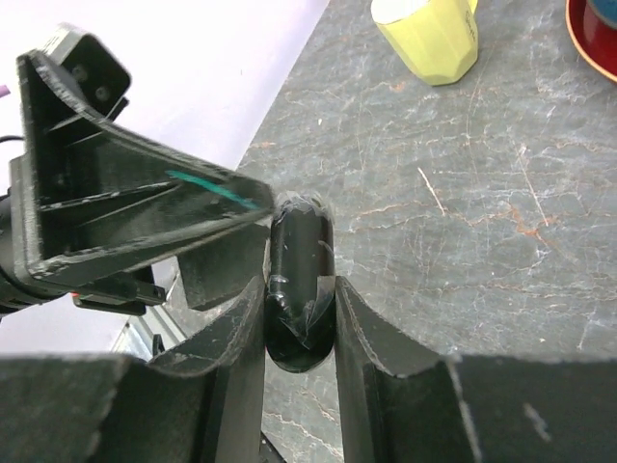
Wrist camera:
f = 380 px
What is the depth value of the black oval charging case? 126 millimetres
Judging from the image, how far is the black oval charging case seen at (300, 261) from the yellow mug seen at (429, 33)? 327 millimetres
Give me the width of the black oval charging case, please. 22 millimetres
